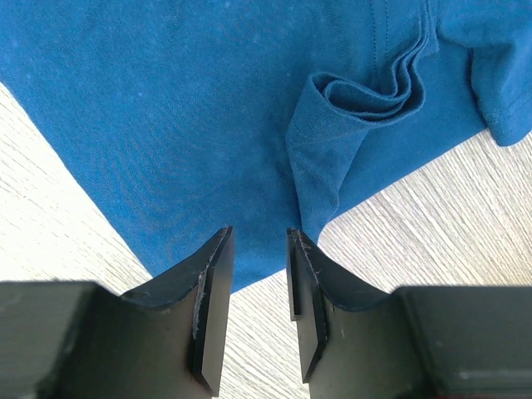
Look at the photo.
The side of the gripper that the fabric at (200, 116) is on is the left.
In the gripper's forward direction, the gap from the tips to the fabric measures 47 millimetres.
